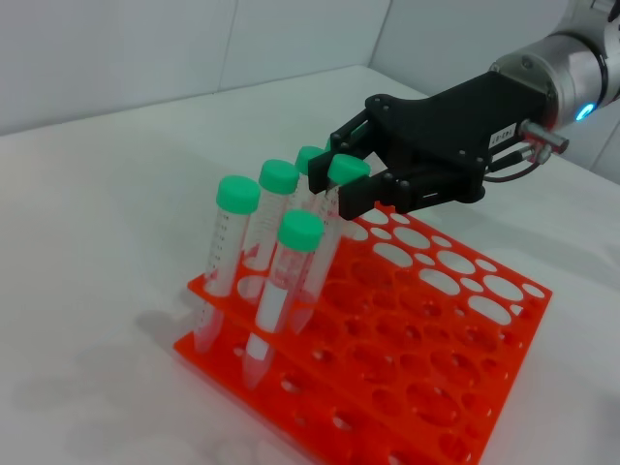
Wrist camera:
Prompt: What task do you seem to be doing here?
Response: Picking or placing tubes in a rack

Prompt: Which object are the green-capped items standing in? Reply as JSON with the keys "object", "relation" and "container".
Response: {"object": "green-capped tubes", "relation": "in", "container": "red rack"}

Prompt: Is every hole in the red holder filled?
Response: No, many are empty.

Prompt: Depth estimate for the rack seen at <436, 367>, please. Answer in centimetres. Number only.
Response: 33.3

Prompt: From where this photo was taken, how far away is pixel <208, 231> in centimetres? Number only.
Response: 45.7

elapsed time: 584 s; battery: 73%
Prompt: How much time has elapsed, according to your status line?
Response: 584 s

